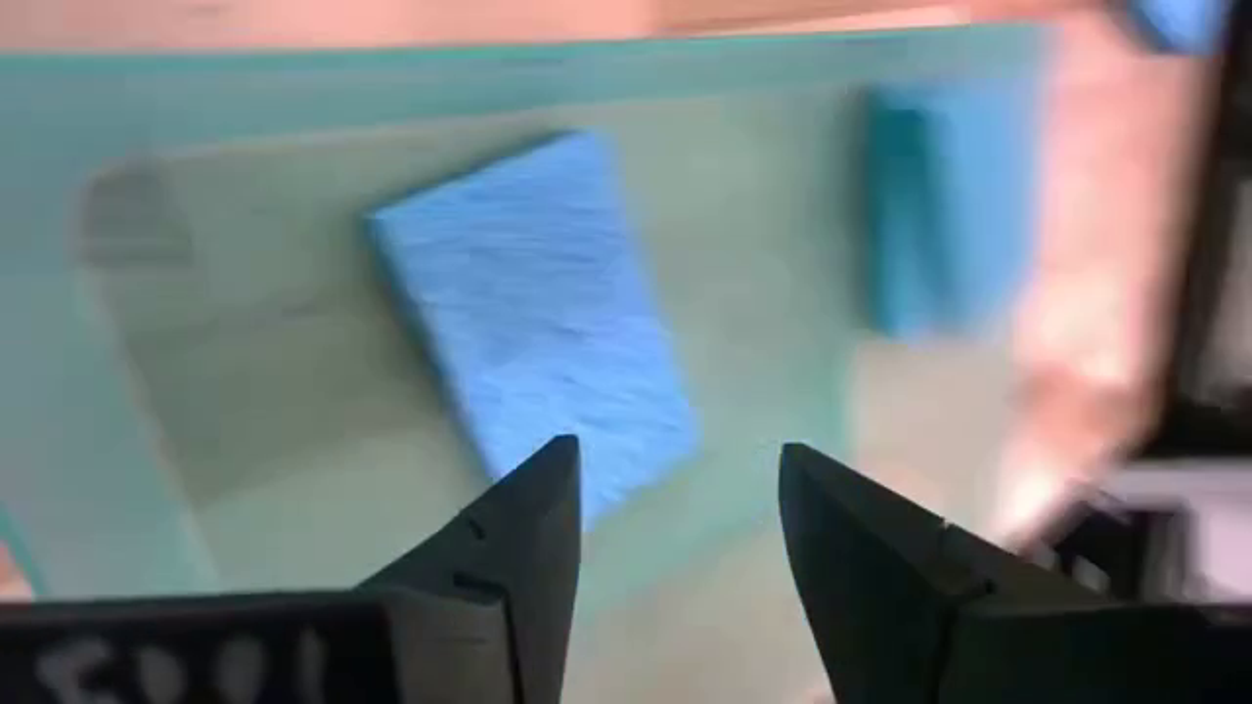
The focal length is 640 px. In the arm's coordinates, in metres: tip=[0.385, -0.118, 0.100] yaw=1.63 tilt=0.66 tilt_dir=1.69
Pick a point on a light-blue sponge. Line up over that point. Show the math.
Light-blue sponge: at (533, 321)
Where the gripper would land: (514, 371)
Gap right in the image ≈ 0.007 m
Gap up in the image ≈ 0.012 m
Image right, in the arm's axes = (cos(yaw), sin(yaw)) = (cos(1.63), sin(1.63)) = (-0.059, 0.998)
Image up, in the arm's axes = (-sin(yaw), cos(yaw)) = (-0.998, -0.059)
Move = gap right × image right + gap up × image up = 0.007 × (-0.059, 0.998) + 0.012 × (-0.998, -0.059) = (-0.012, 0.006) m
New position = tip + move = (0.385, -0.118) + (-0.012, 0.006) = (0.373, -0.112) m
Distance to move = √((-0.012)² + 0.006²) = 0.013 m
Lined up to begin with (within 0.02 m)? 0.013 < 0.02, so yes
